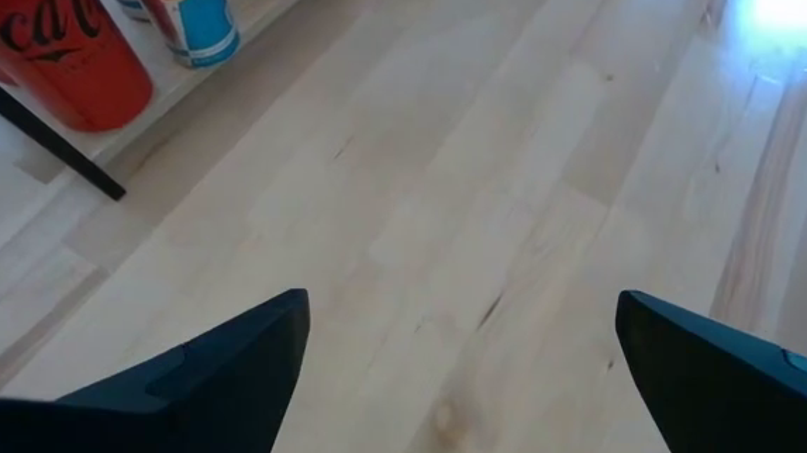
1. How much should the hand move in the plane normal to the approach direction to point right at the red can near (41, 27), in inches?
8.1 in to the left, 2.9 in up
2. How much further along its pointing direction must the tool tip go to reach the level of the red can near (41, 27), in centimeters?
About 15.7 cm
